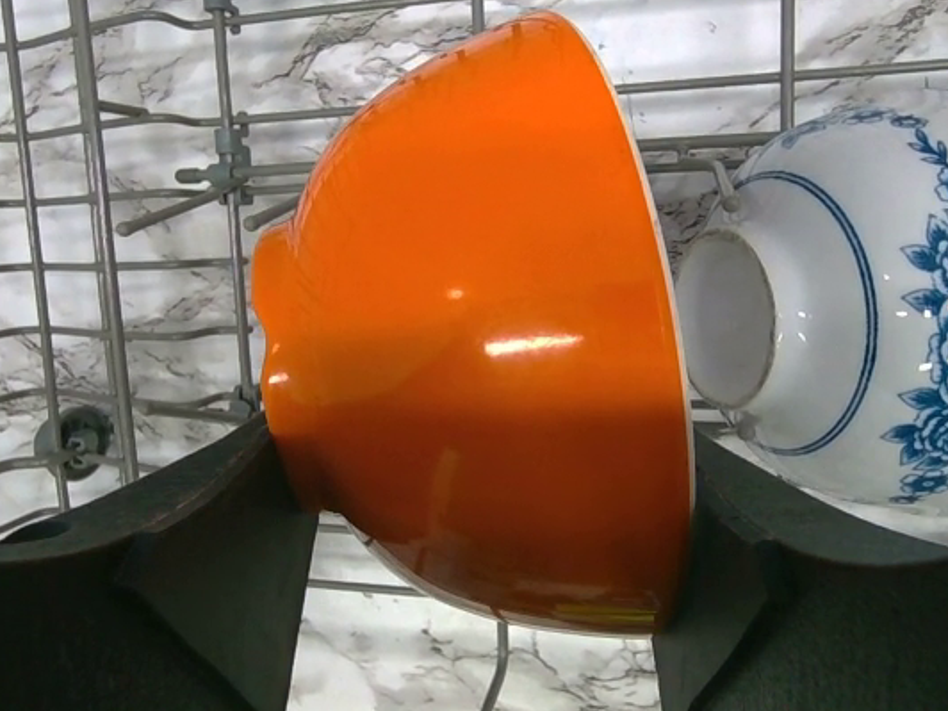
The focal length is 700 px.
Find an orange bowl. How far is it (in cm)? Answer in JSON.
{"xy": [471, 325], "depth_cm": 9.6}
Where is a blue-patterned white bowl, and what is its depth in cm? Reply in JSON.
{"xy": [915, 307], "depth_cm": 14.8}
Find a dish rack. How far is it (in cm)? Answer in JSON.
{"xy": [221, 145], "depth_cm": 28.3}
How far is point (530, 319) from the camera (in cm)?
9.5
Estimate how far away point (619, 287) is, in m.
0.094
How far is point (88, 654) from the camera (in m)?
0.063
